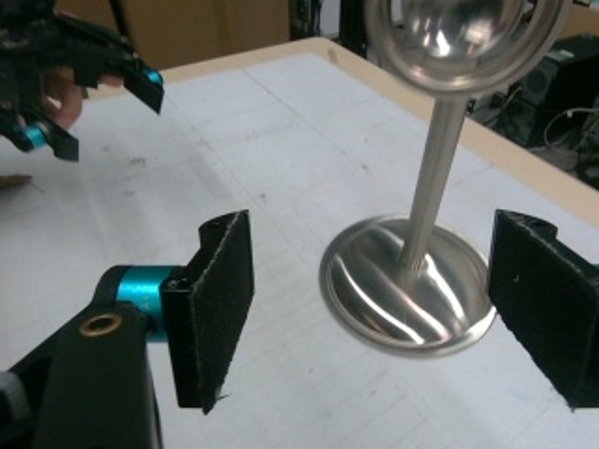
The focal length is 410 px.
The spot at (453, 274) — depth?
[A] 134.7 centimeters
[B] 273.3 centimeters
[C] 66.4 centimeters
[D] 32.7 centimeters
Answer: D
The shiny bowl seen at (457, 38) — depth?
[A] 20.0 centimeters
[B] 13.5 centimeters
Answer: A
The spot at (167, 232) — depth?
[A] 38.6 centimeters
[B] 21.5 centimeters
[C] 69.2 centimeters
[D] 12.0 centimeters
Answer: A
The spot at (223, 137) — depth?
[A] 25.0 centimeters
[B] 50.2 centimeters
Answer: B
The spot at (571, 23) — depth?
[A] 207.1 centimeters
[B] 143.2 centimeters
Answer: A
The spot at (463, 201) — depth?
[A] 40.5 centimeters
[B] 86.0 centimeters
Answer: A
